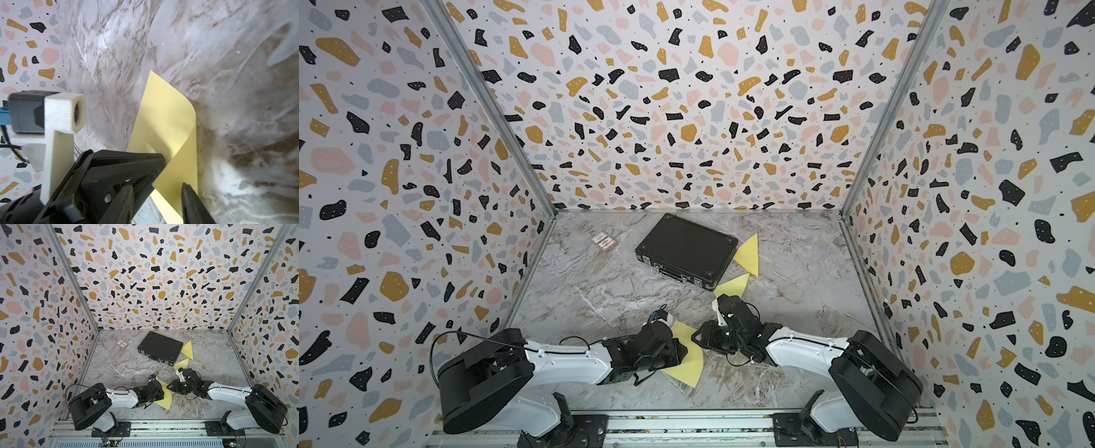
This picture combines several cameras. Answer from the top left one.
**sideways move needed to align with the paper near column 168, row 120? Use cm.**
1.1 cm to the right

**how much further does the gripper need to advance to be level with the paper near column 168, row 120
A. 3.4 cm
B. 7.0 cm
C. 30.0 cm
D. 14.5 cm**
B

